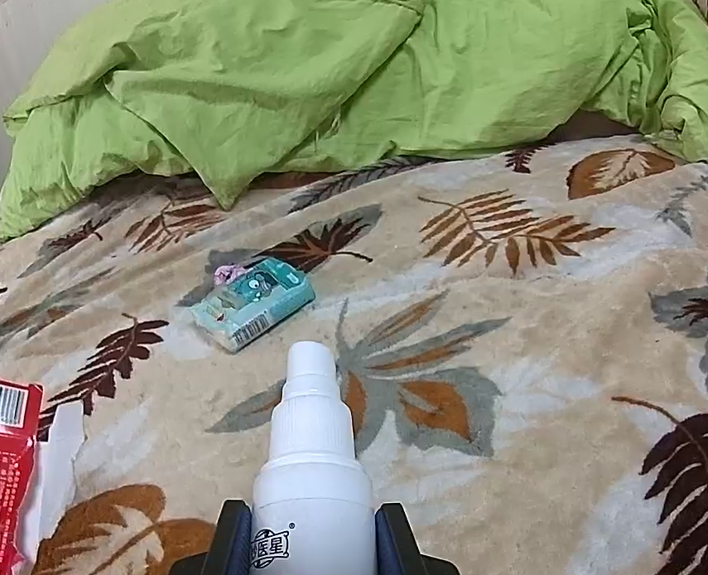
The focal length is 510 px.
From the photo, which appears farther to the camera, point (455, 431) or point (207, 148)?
point (207, 148)

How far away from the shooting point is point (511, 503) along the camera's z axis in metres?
0.194

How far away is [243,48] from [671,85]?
0.489 metres

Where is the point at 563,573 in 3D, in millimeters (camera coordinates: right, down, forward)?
(83, 104, 159)

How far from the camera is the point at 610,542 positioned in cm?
16.5

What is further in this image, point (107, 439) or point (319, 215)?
point (319, 215)

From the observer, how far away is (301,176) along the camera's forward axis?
1.928 feet

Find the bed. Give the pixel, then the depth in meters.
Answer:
(648, 323), 0.270 meters

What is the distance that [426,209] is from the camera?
0.457 metres

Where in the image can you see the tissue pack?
[250,301]

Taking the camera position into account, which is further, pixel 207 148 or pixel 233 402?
pixel 207 148

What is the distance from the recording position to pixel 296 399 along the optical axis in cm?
12.6

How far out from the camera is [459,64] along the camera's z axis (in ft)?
1.836

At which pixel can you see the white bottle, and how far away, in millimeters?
(315,555), 92 millimeters

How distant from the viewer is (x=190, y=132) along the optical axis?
0.534 meters

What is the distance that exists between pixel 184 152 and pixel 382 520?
0.515m

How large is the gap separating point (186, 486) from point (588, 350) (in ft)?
0.754

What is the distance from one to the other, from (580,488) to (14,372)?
1.385ft

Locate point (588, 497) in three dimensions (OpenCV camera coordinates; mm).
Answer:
(102, 84, 186)

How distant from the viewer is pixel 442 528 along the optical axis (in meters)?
0.191
